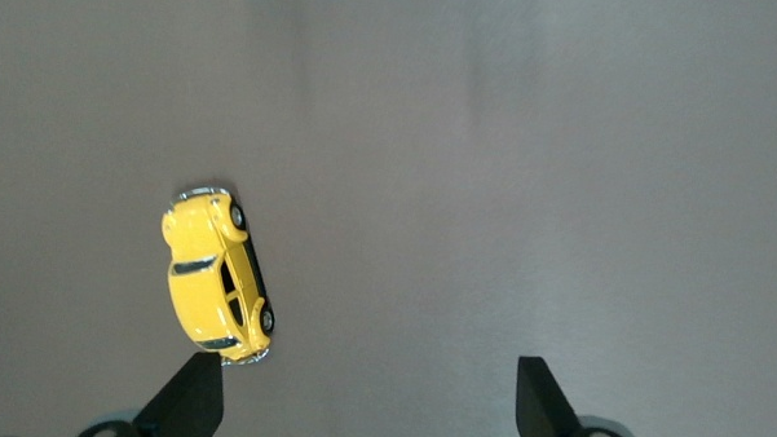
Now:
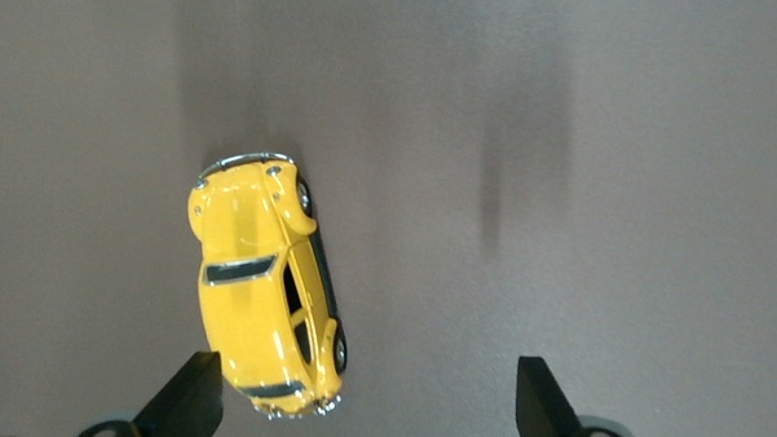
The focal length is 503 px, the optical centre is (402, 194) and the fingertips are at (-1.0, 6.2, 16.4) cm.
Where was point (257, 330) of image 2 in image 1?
[205, 304]
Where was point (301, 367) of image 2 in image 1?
[236, 328]
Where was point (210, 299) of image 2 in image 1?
[176, 285]
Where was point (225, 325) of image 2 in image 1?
[186, 301]
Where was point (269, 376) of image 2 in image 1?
[216, 334]
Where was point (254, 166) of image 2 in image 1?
[203, 198]
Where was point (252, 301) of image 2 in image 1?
[202, 286]
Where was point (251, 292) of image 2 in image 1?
[201, 280]
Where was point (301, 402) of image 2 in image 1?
[242, 353]
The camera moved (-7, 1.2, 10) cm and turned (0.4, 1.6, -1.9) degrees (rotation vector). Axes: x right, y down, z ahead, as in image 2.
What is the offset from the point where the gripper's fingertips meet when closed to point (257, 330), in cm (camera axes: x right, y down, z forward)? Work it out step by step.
In image 1: (205, 304)
Lens distortion: small
Without the rotation = (205, 304) rotated by (-0.4, -1.6, 1.9) degrees = (185, 302)
Shift in x = 185 - 257 = -72 px
Pixels from centre = 185 - 402 = -217 px
Depth = (focal length × move right - pixels from centre × move ahead) / shift = (503 × (-7) - (-217) × 10) / (-72) = (-3521 - (-2170)) / (-72) = -1351 / (-72) = 18.8 cm
Right of the camera = (x - centre x) × depth / focal length = (257 - 402) × 18.8 / 503 = -5.4 cm
Down from the camera = (y - centre y) × depth / focal length = (330 - 194) × 18.8 / 503 = 5.1 cm
From the fingertips = (right, down, depth) - fingertips = (-5.4, 5.1, 18.8) - (-1.0, 6.2, 16.4) = (-4.4, -1.1, 2.4) cm
Is that point where the fingertips would close? no
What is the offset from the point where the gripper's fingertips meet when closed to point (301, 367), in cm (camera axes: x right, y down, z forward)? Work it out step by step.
In image 1: (236, 328)
Lens distortion: small
Without the rotation = (236, 328) rotated by (-0.4, -1.6, 1.9) degrees = (215, 327)
Shift in x = 215 - 301 = -86 px
Pixels from centre = 215 - 402 = -187 px
Depth = (focal length × move right - pixels from centre × move ahead) / shift = (503 × (-7) - (-187) × 10) / (-86) = (-3521 - (-1870)) / (-86) = -1651 / (-86) = 19.2 cm
Right of the camera = (x - centre x) × depth / focal length = (301 - 402) × 19.2 / 503 = -3.9 cm
Down from the camera = (y - centre y) × depth / focal length = (367 - 194) × 19.2 / 503 = 6.6 cm
From the fingertips = (right, down, depth) - fingertips = (-3.9, 6.6, 19.2) - (-1.0, 6.2, 16.4) = (-2.9, 0.4, 2.8) cm
Is that point where the fingertips would close? no
